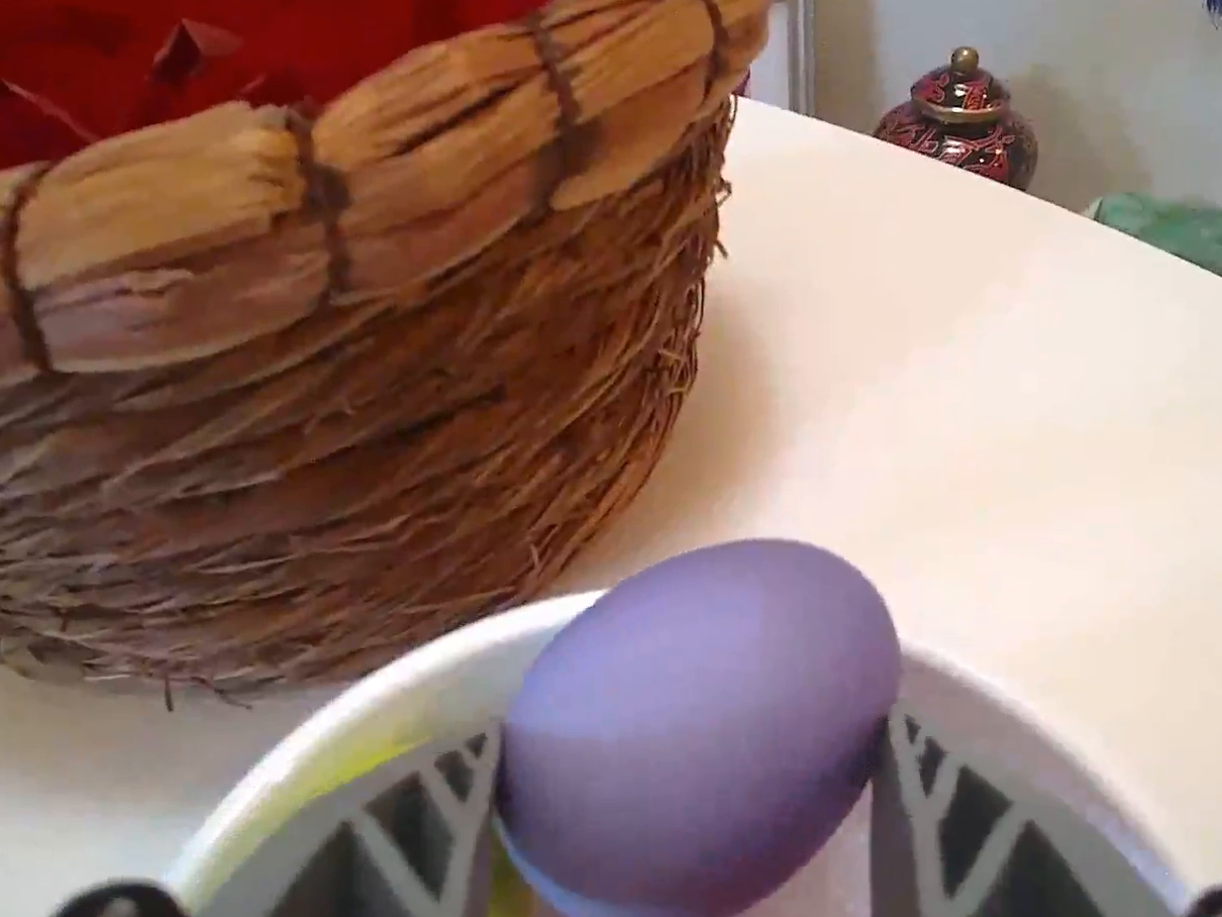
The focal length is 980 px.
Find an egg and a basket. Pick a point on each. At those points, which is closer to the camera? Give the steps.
Egg: at (694, 725), depth: about 10.9 cm
Basket: at (236, 398), depth: about 14.3 cm
Compare the depths: 10.9 < 14.3
Closer: egg
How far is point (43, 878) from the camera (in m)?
0.176
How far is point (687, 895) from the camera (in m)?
0.111
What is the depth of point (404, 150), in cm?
13.0
